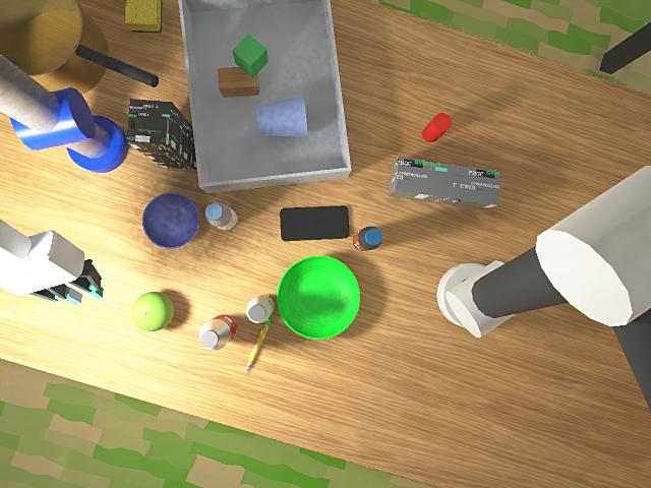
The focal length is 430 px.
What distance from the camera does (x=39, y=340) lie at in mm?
880

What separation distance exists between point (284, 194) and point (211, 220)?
185 mm

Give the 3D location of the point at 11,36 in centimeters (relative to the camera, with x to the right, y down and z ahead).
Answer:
(-64.7, -42.9, 88.4)

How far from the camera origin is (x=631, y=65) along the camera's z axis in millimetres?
1835

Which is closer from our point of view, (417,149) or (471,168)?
(471,168)

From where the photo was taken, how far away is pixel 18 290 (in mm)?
617

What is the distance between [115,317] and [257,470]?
1.092 metres

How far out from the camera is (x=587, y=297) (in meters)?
0.401

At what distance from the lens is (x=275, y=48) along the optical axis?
0.929 meters

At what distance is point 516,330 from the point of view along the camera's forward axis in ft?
3.057

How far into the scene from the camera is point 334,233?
91.2 centimetres

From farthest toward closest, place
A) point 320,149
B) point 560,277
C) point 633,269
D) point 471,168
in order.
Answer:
point 320,149, point 471,168, point 560,277, point 633,269

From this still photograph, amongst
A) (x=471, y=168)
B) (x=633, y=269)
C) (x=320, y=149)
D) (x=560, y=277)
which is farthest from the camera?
(x=320, y=149)

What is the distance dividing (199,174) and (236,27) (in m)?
0.347

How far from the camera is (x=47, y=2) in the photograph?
881mm

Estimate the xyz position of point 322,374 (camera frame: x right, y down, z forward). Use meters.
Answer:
(-0.005, 0.276, 0.906)

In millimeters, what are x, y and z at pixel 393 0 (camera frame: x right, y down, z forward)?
(283, -1019, 1793)

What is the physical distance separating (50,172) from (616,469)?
1.366 metres

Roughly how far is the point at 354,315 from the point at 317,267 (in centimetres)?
12.5

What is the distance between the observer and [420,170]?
0.862 metres

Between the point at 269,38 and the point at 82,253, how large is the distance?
0.595m

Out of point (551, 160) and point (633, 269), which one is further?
point (551, 160)
